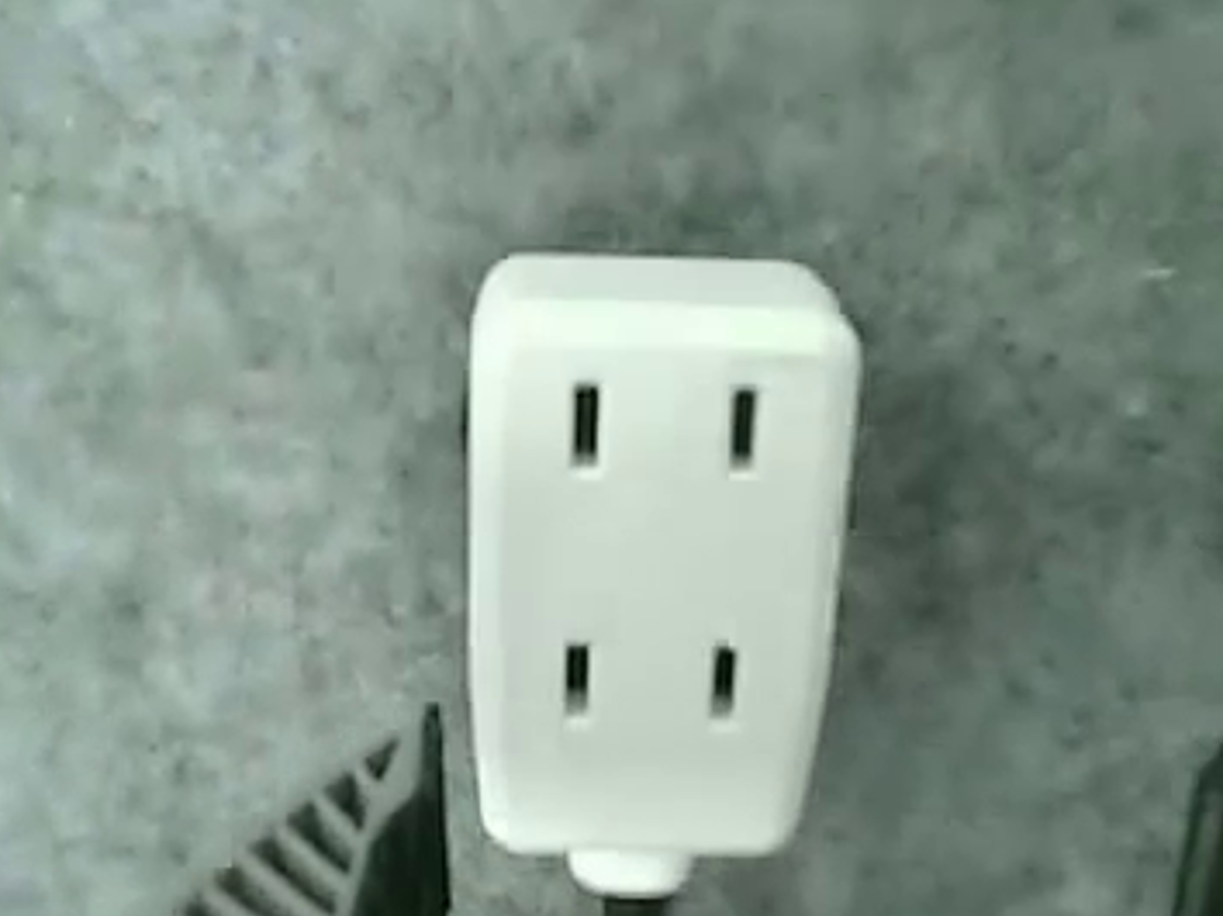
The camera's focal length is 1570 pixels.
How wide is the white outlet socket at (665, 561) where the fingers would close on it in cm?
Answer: About 2.6 centimeters.
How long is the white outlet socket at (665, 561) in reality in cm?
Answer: About 4.8 centimeters.
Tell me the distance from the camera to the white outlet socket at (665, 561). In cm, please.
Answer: About 10.8 centimeters.
